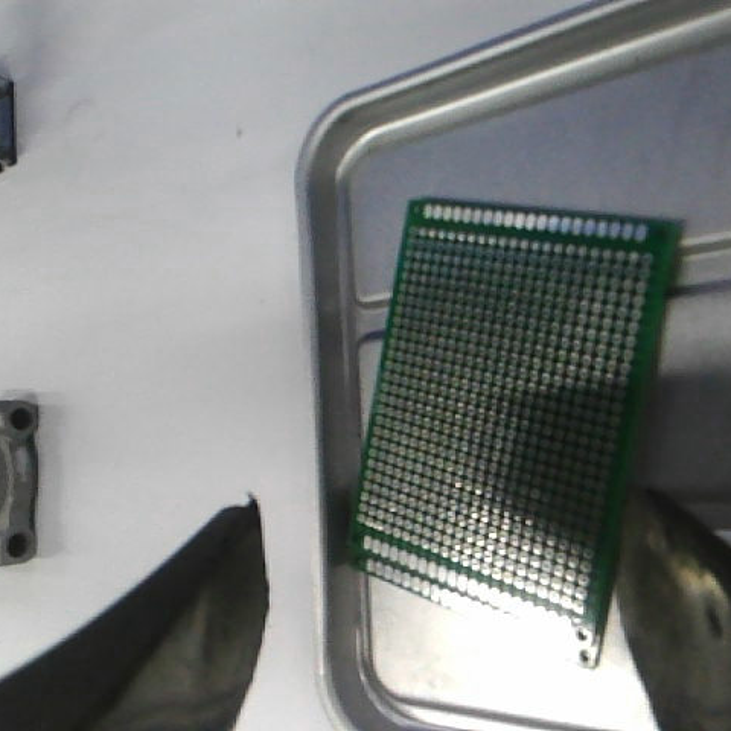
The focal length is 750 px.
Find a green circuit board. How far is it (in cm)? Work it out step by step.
Location: (524, 323)
Edges: (472, 598), (545, 211)
Size in the image = sqrt((545 - 472)**2 + (598 - 211)**2) = 394 px
Physical size ~ 8.1 cm
Distance = focal length * physical size / size in the image = 750 * 8.1 / 394 = 15.4 cm
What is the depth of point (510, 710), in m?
0.151
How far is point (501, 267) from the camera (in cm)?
15.7
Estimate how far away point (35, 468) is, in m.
0.250
